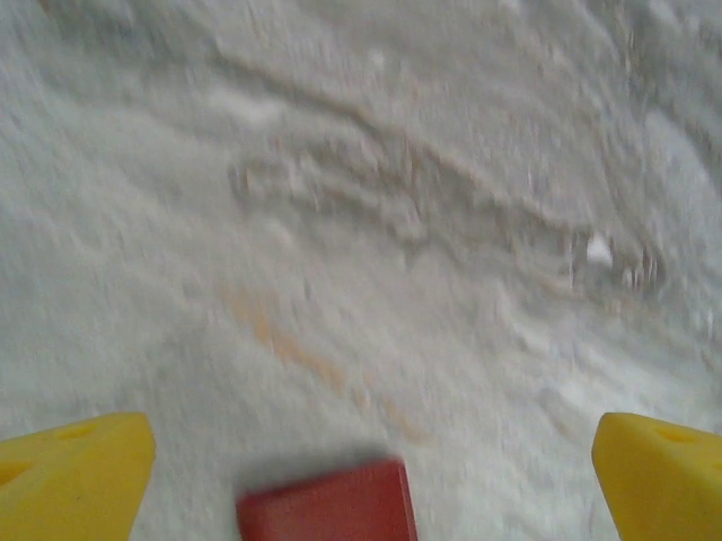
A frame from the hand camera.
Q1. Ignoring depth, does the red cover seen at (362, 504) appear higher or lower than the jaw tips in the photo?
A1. lower

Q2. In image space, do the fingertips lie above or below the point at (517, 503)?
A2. above

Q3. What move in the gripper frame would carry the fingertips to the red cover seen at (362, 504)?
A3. 0.4 cm left, then 10.4 cm down, then 6.1 cm forward

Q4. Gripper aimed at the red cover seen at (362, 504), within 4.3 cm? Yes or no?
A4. no

